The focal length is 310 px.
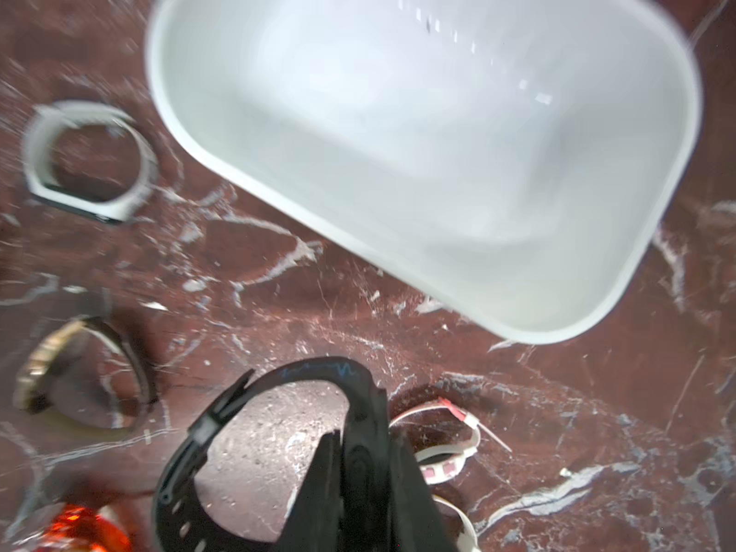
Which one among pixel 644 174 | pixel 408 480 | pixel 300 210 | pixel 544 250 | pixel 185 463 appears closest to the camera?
pixel 408 480

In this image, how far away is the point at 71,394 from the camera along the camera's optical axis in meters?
0.194

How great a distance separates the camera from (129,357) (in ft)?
0.591

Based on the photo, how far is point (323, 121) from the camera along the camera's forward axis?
0.639 ft

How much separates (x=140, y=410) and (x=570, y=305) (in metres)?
0.245

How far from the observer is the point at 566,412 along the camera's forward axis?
0.225m

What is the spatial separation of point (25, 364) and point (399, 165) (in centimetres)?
26.5

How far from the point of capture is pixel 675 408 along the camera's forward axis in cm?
23.3

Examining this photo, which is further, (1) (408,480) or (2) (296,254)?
(2) (296,254)

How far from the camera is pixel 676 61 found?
0.153 metres

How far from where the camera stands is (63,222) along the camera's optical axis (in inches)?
7.47

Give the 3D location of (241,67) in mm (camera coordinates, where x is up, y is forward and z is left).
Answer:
(115, 179, 75)

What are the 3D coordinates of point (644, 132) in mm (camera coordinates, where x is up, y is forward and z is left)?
(71, 167, -147)

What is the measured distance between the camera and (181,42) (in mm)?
140

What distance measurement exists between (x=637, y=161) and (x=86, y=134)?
12.70 inches

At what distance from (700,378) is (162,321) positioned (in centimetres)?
37.9

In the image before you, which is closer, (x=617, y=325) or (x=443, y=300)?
(x=443, y=300)
